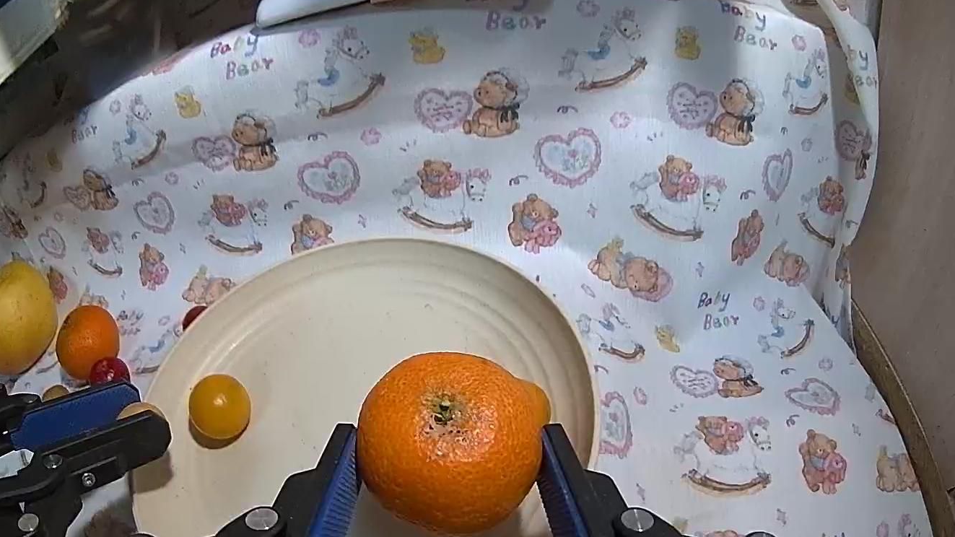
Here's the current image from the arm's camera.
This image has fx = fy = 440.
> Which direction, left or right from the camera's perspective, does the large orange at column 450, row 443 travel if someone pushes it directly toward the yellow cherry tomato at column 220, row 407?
left
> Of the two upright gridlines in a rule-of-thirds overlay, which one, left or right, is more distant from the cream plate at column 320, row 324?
right
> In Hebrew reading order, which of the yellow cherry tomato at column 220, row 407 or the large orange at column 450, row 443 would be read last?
the yellow cherry tomato
